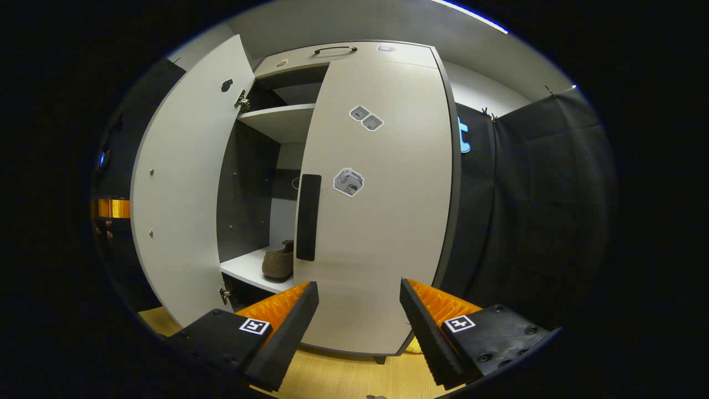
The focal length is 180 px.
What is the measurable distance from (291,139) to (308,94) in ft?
0.633

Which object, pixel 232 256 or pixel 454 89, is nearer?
pixel 232 256

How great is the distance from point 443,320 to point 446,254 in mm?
219

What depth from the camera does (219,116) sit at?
261mm

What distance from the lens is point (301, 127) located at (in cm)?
43.7

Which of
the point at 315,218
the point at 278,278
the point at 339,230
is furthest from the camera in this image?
the point at 278,278

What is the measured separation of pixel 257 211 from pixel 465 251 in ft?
3.382

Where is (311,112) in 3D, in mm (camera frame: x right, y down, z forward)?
(-102, -237, 346)

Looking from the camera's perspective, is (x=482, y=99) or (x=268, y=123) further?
(x=482, y=99)

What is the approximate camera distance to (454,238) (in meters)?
0.832

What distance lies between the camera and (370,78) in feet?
0.878

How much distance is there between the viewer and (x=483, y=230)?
81.9 centimetres

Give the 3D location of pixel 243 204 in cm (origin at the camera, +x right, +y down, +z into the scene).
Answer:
(-32.9, 0.2, 44.8)

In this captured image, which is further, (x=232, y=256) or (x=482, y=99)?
(x=482, y=99)

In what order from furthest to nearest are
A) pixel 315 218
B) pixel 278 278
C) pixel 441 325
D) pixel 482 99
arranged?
pixel 482 99 → pixel 278 278 → pixel 315 218 → pixel 441 325

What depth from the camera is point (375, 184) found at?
0.273 m

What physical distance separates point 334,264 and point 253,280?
0.217 meters

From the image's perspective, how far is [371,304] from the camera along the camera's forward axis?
279mm

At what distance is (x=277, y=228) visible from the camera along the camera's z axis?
0.606 meters

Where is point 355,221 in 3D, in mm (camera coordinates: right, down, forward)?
(0, 31, 278)

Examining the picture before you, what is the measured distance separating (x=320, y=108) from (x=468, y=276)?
45.60 inches

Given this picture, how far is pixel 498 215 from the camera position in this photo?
76.2cm

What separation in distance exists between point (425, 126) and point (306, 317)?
0.333m
